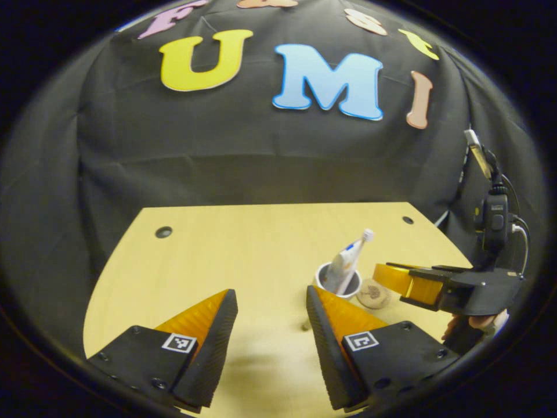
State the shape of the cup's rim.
The cup's rim is round.
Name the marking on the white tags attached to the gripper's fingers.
Black square marker patterns
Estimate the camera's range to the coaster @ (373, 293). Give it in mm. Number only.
345
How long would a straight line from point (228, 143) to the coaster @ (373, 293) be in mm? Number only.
663
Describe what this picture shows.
A fisheye view shows a pale wooden table with a cup holding a white and blue item, gripper fingers with orange inner surfaces, and colourful letters on a dark cloth backdrop.
